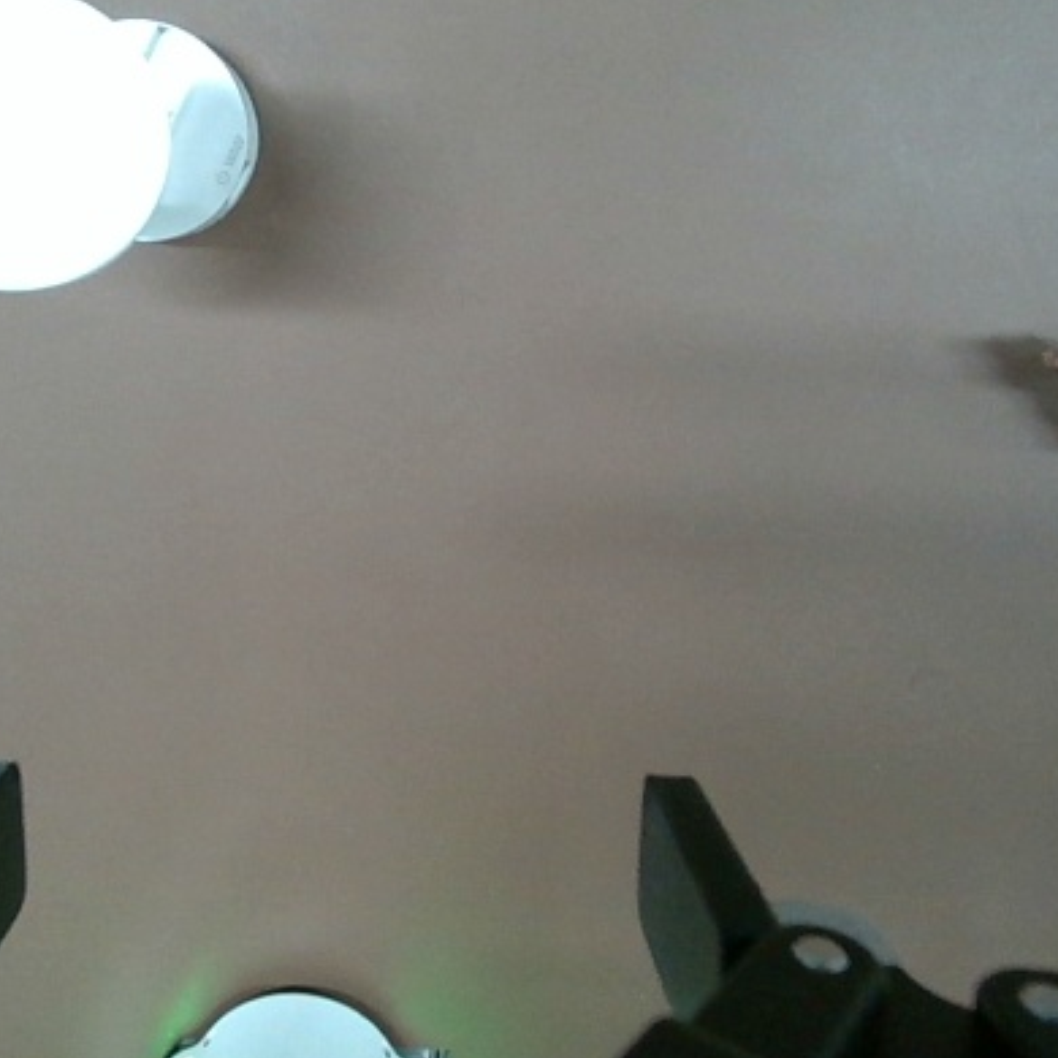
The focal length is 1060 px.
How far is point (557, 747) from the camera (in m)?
0.679
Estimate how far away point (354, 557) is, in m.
0.654
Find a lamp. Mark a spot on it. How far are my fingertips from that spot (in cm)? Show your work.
Where the fingertips would meet: pixel (333, 835), depth ≈ 16.4 cm
Lamp: pixel (31, 134), depth ≈ 38.8 cm
Forward = object depth − fingertip depth = 38.8 − 16.4 = 22.4 cm
Right of the fingertips ≈ -12.6 cm
Down from the fingertips ≈ -17.5 cm
Straight-line distance = √(forward² + right² + down²) = √(22.4² + (-12.6)² + (-17.5)²) = 31.1 cm
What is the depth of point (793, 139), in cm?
59.7
